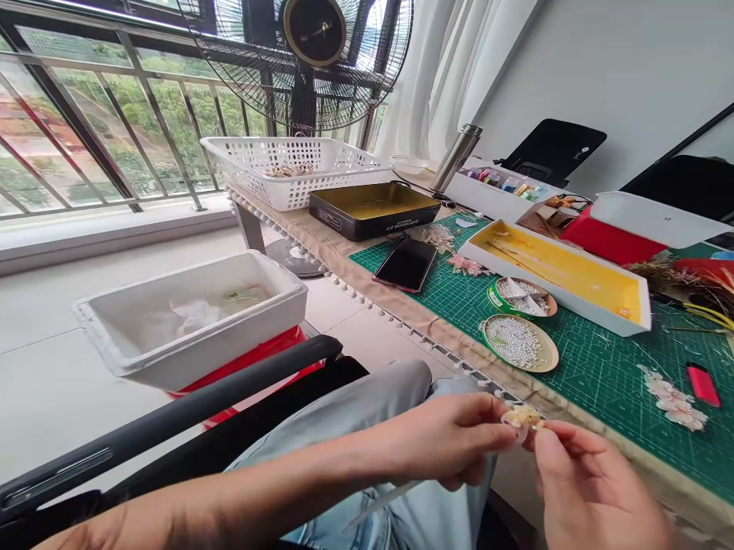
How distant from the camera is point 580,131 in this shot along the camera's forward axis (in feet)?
4.932

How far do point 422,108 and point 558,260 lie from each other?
70.22 inches

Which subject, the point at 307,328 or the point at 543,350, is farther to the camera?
the point at 307,328

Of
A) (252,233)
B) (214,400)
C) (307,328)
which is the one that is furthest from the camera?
(307,328)

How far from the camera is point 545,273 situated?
483 mm

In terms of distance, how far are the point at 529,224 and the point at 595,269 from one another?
0.255m

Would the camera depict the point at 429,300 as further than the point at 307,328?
No

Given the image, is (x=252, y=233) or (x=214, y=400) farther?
(x=252, y=233)

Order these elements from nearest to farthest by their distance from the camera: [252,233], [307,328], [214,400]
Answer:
[214,400] < [252,233] < [307,328]

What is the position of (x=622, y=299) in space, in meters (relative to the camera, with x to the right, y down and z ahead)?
(0.496, 0.063, 0.459)

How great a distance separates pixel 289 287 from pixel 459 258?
337 millimetres

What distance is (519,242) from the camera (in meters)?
0.562

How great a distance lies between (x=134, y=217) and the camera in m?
1.332

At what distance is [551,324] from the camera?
1.230 feet

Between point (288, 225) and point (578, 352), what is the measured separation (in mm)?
548

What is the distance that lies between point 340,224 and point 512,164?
2.069 metres

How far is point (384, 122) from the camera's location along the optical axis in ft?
5.719

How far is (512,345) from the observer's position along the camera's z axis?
0.324m

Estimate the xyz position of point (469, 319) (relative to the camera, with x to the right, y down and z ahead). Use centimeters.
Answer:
(15.0, 8.6, 34.9)

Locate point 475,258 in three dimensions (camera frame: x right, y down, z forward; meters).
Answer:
(0.211, -0.043, 0.464)

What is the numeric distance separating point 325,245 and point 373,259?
0.092 m

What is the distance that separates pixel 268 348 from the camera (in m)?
0.542

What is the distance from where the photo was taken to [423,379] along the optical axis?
0.497 metres
